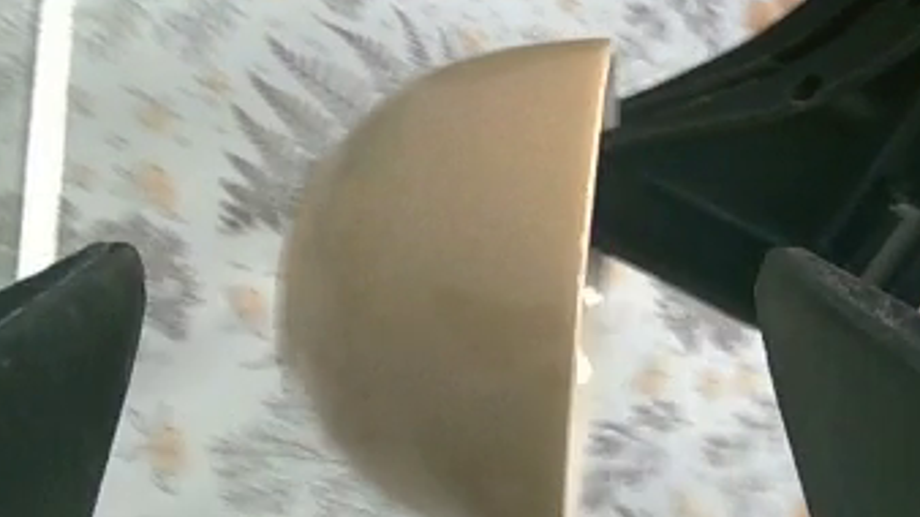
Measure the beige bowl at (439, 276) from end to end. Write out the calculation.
True size ~ 8.9 cm
Edge pixels: (422, 514), (453, 66)
Size in the image = sqrt((453 - 422)**2 + (514 - 66)**2) = 449 px
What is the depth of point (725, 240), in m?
0.277
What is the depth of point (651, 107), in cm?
27.8
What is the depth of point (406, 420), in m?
0.199
